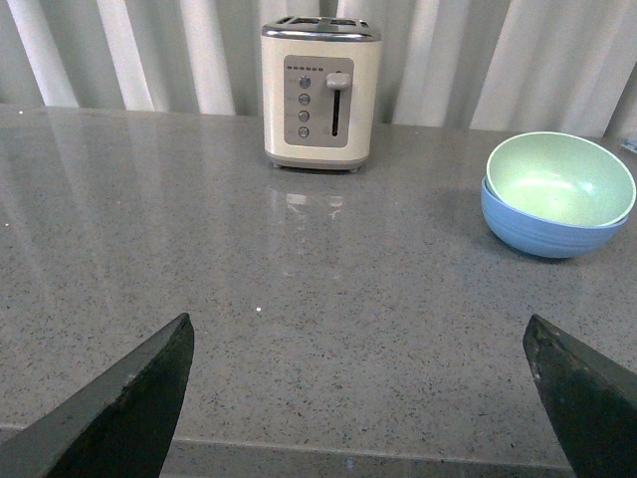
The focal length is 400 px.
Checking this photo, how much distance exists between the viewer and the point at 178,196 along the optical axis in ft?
1.624

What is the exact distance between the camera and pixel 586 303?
345 mm

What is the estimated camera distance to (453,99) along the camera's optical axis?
2.549ft

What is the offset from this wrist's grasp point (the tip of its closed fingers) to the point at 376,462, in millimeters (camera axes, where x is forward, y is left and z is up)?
(121, -24, -101)

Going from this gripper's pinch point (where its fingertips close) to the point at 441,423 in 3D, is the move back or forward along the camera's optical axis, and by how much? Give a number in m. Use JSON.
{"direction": "forward", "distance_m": 0.140}

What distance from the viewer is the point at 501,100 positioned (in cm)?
76.2

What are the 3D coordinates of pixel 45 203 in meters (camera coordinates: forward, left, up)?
(0.469, 0.326, 0.049)

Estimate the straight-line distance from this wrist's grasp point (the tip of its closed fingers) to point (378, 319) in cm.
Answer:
22.4

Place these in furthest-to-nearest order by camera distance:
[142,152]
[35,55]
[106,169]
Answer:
[35,55]
[142,152]
[106,169]

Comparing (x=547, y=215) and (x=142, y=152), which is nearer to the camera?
(x=547, y=215)

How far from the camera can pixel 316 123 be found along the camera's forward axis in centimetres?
51.4

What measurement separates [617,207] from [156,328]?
43.3 cm

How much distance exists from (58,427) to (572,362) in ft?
0.319

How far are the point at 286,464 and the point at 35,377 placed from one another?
176 mm

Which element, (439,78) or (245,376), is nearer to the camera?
(245,376)

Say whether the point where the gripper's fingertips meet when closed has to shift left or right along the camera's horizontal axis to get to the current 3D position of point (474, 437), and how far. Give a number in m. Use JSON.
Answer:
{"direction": "right", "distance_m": 0.084}

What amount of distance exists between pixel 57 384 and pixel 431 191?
45.8cm

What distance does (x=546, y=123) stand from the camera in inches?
30.87

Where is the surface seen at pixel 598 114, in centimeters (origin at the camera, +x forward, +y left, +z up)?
(76.0, -54.2, 25.3)

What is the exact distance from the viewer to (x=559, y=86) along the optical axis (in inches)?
29.32

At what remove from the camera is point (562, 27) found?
68.5 centimetres

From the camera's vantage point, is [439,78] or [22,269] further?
[439,78]

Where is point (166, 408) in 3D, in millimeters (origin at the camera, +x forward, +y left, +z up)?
(85, 33, -35)

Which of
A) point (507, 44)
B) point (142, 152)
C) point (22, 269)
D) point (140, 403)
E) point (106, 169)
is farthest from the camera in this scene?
point (507, 44)

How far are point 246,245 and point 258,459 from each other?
0.729 feet

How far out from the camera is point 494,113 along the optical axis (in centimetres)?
77.7

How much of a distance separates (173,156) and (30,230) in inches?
9.67
